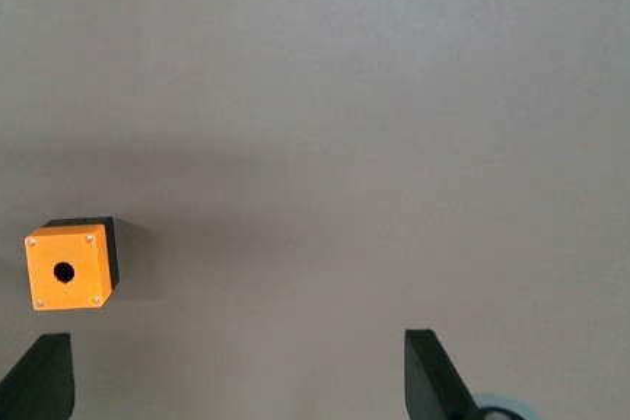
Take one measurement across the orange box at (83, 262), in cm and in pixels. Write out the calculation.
Real span: about 8.6 cm
Endpoints: (28, 268), (115, 259)
Span in pixels = sqrt((115 - 28)^2 + (268 - 259)^2) = 87 px
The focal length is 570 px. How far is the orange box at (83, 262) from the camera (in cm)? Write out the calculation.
Distance from the camera = focal length * real span / span in pixels = 570 * 8.6 / 87 = 56.3 cm
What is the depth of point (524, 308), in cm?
63.2
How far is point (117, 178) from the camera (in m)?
0.618
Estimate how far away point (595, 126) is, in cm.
60.3
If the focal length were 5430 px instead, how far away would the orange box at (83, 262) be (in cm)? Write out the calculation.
Distance from the camera = focal length * real span / span in pixels = 5430 * 8.6 / 87 = 536.8 cm
